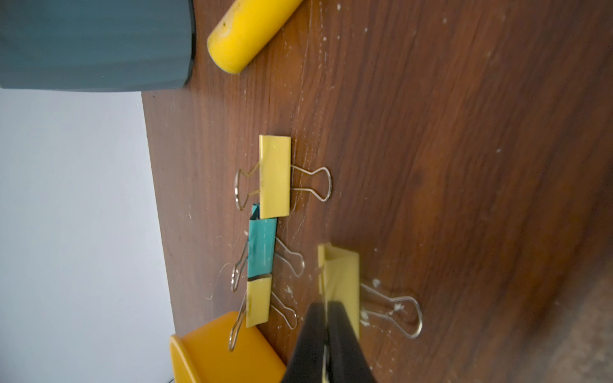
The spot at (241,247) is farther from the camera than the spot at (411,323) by 5 inches.
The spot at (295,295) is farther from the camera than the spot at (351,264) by 2 inches.
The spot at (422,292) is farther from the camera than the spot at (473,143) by 1 inch.
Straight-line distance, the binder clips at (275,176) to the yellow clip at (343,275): 3 inches.
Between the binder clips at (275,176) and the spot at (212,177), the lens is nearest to the binder clips at (275,176).
